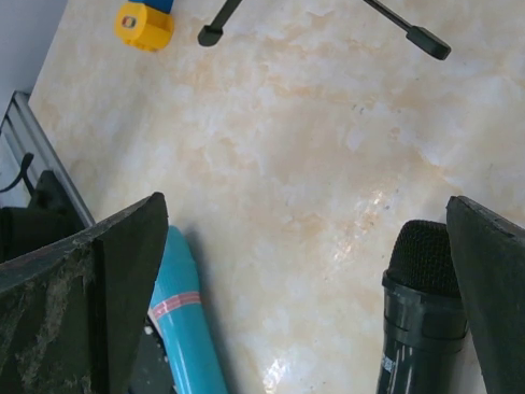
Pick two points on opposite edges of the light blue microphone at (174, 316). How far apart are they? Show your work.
Real size: about 3.5 cm
Edge pixels: (157, 321), (203, 310)
Apparent size = sqrt((203 - 157)^2 + (321 - 310)^2) = 47 px
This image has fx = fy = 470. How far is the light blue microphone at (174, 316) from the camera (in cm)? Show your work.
Distance = focal length * real size / apparent size = 470 * 3.5 / 47 = 35.0 cm
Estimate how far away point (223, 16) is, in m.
0.346
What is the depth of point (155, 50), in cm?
48.9
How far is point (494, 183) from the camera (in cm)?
25.3
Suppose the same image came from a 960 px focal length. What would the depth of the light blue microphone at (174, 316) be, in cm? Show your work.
Distance = focal length * real size / apparent size = 960 * 3.5 / 47 = 71.5 cm
